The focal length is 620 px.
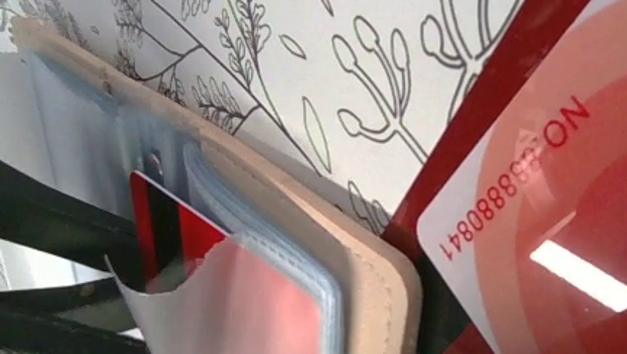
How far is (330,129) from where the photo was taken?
3.61 inches

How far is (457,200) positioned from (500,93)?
14 millimetres

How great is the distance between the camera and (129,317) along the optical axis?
15.2cm

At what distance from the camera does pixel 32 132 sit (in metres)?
0.213

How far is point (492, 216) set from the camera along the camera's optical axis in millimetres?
68

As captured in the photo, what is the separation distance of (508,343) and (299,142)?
1.78 inches

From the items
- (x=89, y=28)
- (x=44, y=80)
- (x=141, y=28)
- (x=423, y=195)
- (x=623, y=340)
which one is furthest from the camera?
(x=44, y=80)

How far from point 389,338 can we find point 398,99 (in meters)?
0.032

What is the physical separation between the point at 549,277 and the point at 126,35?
0.369 feet

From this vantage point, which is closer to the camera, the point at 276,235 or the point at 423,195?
the point at 423,195

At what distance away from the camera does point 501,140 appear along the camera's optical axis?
65 mm

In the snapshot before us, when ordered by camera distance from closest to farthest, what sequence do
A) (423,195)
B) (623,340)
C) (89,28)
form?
(623,340), (423,195), (89,28)

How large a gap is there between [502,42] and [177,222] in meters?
0.090

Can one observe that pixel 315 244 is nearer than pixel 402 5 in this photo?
No

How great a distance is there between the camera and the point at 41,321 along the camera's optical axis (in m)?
0.111

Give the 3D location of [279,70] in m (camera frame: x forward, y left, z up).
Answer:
(0.099, 0.005, 0.016)

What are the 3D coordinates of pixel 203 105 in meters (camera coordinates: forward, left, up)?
(0.123, 0.020, 0.013)

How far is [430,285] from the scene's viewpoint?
79 mm

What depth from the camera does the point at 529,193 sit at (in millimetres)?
63

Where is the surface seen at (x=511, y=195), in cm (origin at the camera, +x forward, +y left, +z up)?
(6.5, -2.1, -0.2)

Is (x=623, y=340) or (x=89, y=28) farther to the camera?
(x=89, y=28)

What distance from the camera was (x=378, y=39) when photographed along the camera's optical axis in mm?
79
